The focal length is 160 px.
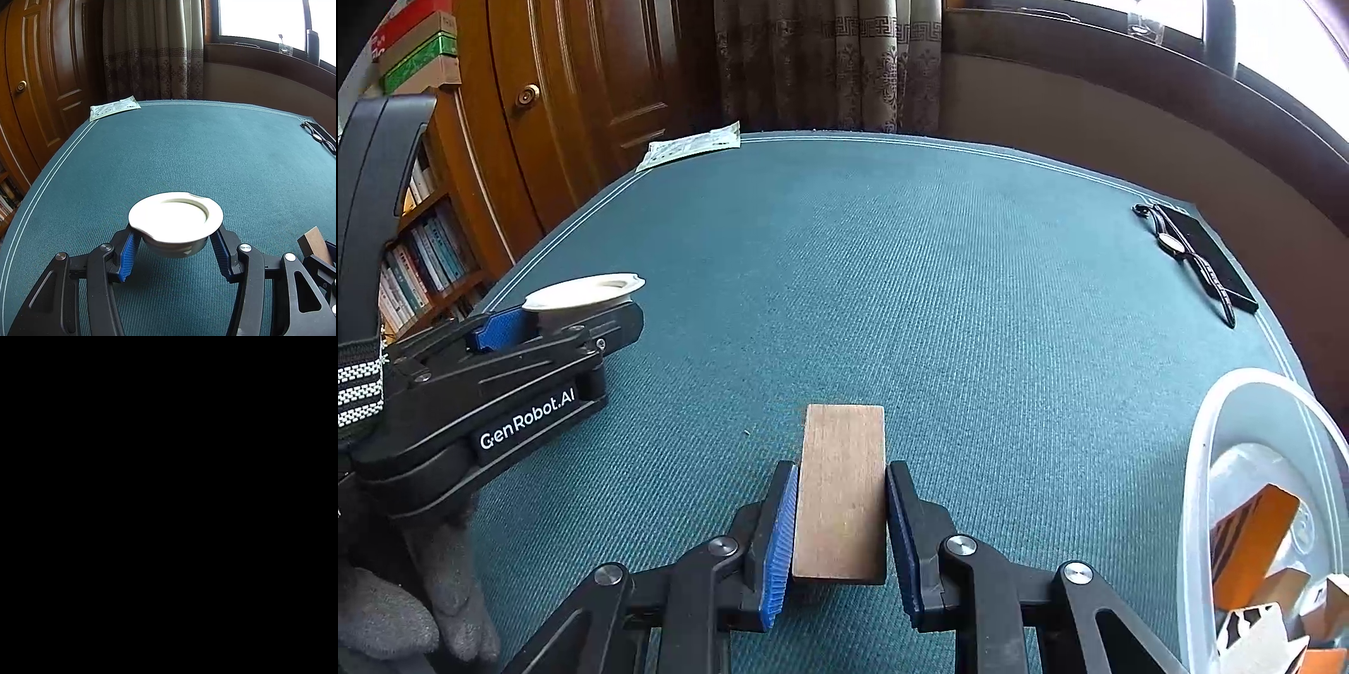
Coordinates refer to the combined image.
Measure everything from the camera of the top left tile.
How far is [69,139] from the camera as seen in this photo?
316 mm

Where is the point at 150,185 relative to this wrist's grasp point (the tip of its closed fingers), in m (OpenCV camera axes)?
(-0.028, -0.018, 0.071)

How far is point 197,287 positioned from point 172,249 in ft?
0.199

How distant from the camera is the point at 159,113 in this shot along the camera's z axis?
0.377 meters

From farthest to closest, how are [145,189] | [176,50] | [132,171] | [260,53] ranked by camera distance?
[176,50] > [260,53] > [132,171] > [145,189]

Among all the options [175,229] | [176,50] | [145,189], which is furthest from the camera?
[176,50]

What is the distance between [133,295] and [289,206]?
203 millimetres

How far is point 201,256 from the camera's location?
0.128 m

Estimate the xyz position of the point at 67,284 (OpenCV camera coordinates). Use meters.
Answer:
(-0.048, 0.053, 0.048)

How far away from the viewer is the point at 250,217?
153 millimetres

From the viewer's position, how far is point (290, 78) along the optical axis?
464mm

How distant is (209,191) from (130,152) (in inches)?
5.60

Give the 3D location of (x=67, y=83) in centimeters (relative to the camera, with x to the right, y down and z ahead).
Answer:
(-63.6, -54.0, 75.2)

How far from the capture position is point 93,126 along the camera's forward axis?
1.153 ft

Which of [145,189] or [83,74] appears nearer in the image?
[145,189]

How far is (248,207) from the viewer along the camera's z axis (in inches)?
6.43

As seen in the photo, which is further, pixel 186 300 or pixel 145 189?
pixel 145 189

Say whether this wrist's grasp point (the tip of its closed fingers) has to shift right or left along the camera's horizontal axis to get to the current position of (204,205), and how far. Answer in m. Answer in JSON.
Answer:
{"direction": "right", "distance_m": 0.022}

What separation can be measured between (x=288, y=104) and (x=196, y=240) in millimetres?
779

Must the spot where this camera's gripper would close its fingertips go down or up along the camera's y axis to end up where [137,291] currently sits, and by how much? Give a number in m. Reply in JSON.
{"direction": "down", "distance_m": 0.064}

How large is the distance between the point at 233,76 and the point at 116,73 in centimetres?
65.4

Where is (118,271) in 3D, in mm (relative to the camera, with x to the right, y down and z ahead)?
(-25, 50, 63)

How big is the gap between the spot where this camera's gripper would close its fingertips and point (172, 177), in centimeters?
8.5

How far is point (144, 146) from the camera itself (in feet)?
0.879

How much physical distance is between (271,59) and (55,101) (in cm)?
118.5

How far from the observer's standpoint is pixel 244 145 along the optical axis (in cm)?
26.1

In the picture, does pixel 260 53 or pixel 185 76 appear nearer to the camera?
pixel 260 53
